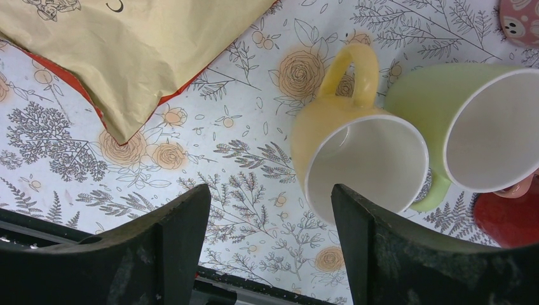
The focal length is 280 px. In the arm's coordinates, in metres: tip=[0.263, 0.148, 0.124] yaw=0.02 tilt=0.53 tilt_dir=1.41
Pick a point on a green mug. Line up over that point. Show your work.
Green mug: pixel (483, 124)
Going straight down, the gripper lands at: (259, 133)
Gap right in the picture ≈ 0.178 m
Gap up in the picture ≈ 0.015 m
Picture right, in the arm's axes = (cos(yaw), sin(yaw)) = (cos(0.02), sin(0.02)) = (1.000, 0.020)
Picture up, in the arm's axes = (-sin(yaw), cos(yaw)) = (-0.020, 1.000)
Move = gap right × picture right + gap up × picture up = 0.178 × (1.000, 0.020) + 0.015 × (-0.020, 1.000) = (0.178, 0.019) m
Goal = tip + move = (0.263, 0.148) + (0.178, 0.019) = (0.441, 0.167) m
Distance to move = √(0.178² + 0.019²) = 0.179 m
Lined up before the move (within 0.02 m)? 0.179 ≥ 0.02, so no
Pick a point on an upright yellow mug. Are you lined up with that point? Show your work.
Upright yellow mug: pixel (359, 159)
Going straight down, the gripper lands at: (259, 133)
Gap right in the picture ≈ 0.086 m
Gap up in the picture ≈ -0.018 m
Picture right, in the arm's axes = (cos(yaw), sin(yaw)) = (cos(0.02), sin(0.02)) = (1.000, 0.020)
Picture up, in the arm's axes = (-sin(yaw), cos(yaw)) = (-0.020, 1.000)
Move = gap right × picture right + gap up × picture up = 0.086 × (1.000, 0.020) + (-0.018) × (-0.020, 1.000) = (0.086, -0.016) m
Goal = tip + move = (0.263, 0.148) + (0.086, -0.016) = (0.349, 0.132) m
Distance to move = √(0.086² + (-0.016)²) = 0.087 m
Lined up (within 0.02 m)? 0.087 ≥ 0.02, so no
